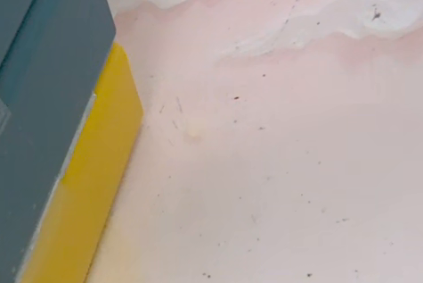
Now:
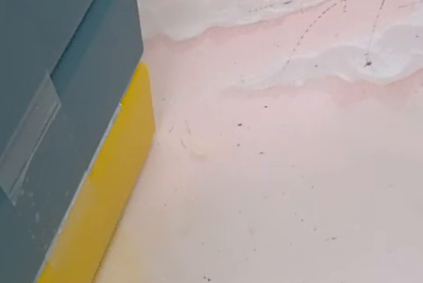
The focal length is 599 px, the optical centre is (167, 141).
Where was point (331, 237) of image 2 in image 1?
[342, 219]
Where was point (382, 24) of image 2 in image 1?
out of view
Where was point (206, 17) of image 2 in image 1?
out of view
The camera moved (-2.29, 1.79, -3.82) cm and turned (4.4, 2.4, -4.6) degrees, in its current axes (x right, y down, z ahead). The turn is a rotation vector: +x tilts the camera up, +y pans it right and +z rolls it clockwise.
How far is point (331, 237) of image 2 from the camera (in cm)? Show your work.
Same point in image 1: (342, 219)
Lens distortion: small, but non-square pixels can throw off triangulation
Depth ≈ 37.8 cm
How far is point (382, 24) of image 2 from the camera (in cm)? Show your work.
Same point in image 1: out of view, so can't triangulate
Depth ≈ 47.5 cm
